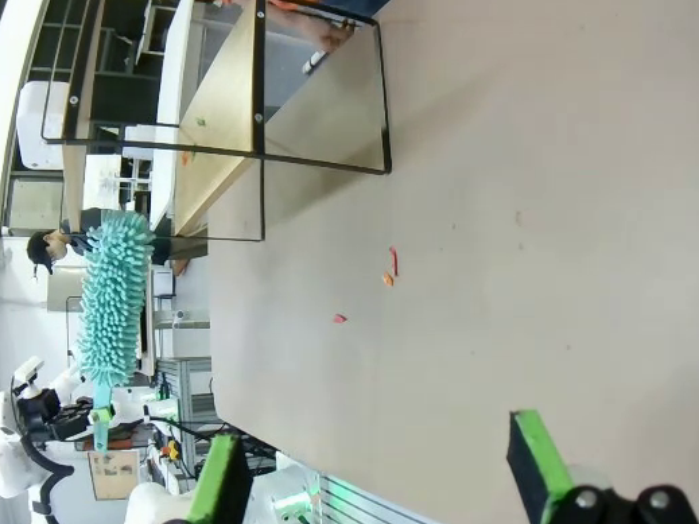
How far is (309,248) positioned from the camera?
2.324 feet

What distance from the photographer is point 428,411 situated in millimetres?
466

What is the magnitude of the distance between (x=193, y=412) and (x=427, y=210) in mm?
2194

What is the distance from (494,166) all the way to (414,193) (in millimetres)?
112

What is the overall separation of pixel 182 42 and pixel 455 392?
2301 mm

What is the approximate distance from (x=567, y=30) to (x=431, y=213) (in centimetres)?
21.9

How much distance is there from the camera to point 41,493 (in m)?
0.732

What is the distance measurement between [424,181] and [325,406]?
0.348 metres

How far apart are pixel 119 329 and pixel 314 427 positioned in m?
0.331

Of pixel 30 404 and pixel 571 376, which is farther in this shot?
pixel 30 404

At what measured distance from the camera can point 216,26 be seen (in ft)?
7.157

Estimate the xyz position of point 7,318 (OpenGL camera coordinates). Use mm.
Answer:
(-4323, -656, -5017)

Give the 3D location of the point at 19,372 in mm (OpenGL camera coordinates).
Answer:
(-569, -182, -682)

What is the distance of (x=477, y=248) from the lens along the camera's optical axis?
41.7 centimetres

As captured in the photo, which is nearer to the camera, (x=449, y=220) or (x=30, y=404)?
(x=449, y=220)

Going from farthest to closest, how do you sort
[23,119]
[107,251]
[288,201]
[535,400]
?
[288,201] → [107,251] → [23,119] → [535,400]

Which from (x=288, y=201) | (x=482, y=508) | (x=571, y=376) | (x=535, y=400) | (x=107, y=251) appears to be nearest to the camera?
(x=571, y=376)

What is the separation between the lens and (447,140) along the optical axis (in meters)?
0.453

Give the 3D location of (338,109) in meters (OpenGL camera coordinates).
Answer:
(-0.015, 0.209, -0.642)

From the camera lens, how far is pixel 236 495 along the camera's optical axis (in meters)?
0.123

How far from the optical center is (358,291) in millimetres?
587

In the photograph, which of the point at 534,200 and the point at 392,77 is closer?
the point at 534,200

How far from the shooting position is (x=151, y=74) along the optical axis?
5467mm
